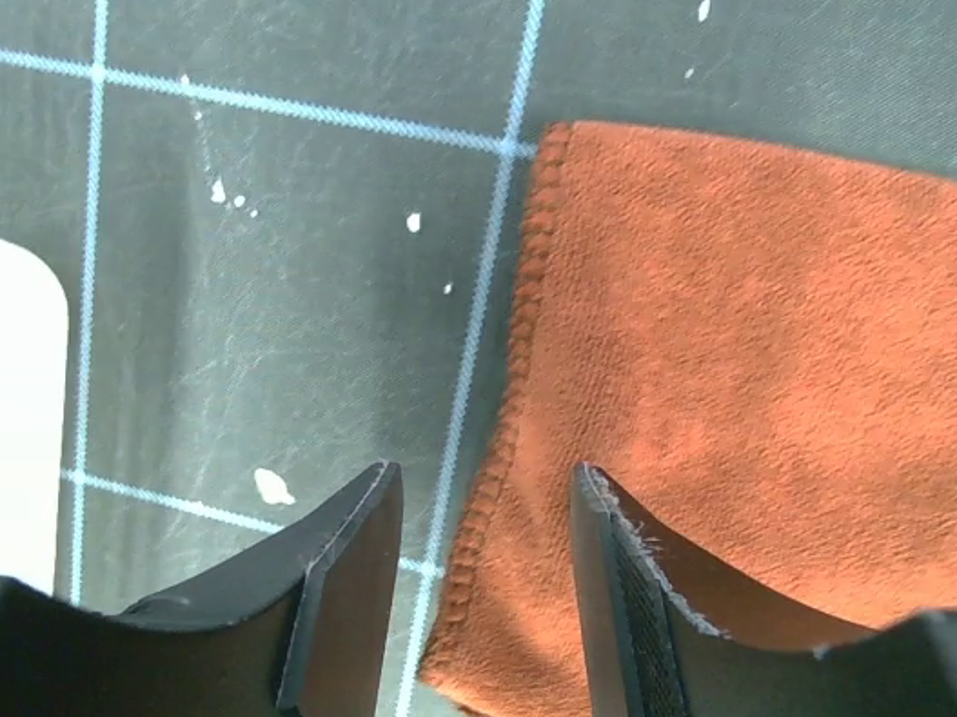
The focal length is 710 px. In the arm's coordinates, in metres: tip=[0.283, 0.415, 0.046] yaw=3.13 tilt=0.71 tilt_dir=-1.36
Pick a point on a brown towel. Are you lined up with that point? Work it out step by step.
Brown towel: pixel (810, 349)
Spot straight below the gripper: (501, 462)
Gap right in the image: about 0.067 m
Gap up in the image: about 0.030 m
Image right, in the arm's axes = (cos(yaw), sin(yaw)) = (cos(3.13), sin(3.13)) = (-1.000, 0.012)
Image up, in the arm's axes = (-sin(yaw), cos(yaw)) = (-0.012, -1.000)
Move = gap right * image right + gap up * image up = 0.067 * (-1.000, 0.012) + 0.030 * (-0.012, -1.000) = (-0.067, -0.029) m
New position = tip + move = (0.283, 0.415) + (-0.067, -0.029) = (0.216, 0.386) m
Distance to move = sqrt((-0.067)^2 + (-0.029)^2) = 0.073 m
Lined up (within 0.02 m)? 0.073 >= 0.02, so no
